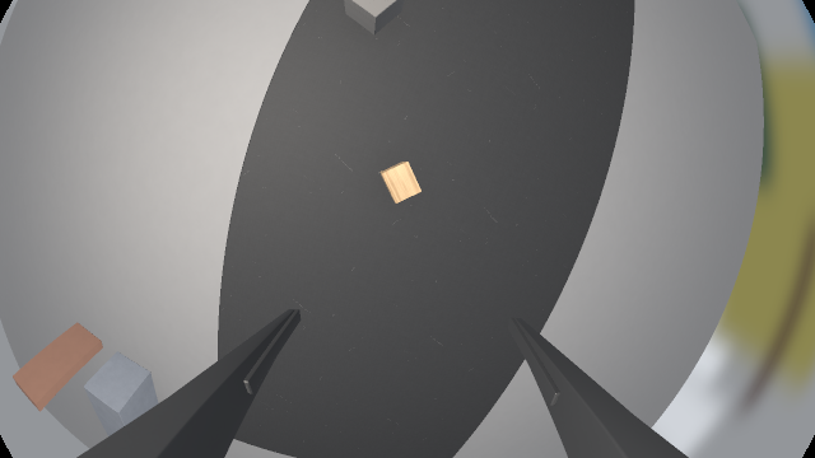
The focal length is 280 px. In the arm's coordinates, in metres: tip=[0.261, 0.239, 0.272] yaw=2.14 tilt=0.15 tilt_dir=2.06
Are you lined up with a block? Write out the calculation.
Block: at (400, 181)
Spot straight below the gripper: (376, 204)
Error right in the picture: about 0.024 m
Error up in the picture: about 0.032 m
Picture right, in the arm's axes = (cos(yaw), sin(yaw)) = (cos(2.14), sin(2.14)) = (-0.539, 0.842)
Picture up, in the arm's axes = (-sin(yaw), cos(yaw)) = (-0.842, -0.539)
Move = error right * picture right + error up * picture up = 0.024 * (-0.539, 0.842) + 0.032 * (-0.842, -0.539) = (-0.040, 0.003) m
Goal = tip + move = (0.261, 0.239) + (-0.040, 0.003) = (0.221, 0.242) m
Length of the move = sqrt((-0.040)^2 + 0.003^2) = 0.040 m
Lined up (within 0.02 m)? 0.040 >= 0.02, so no
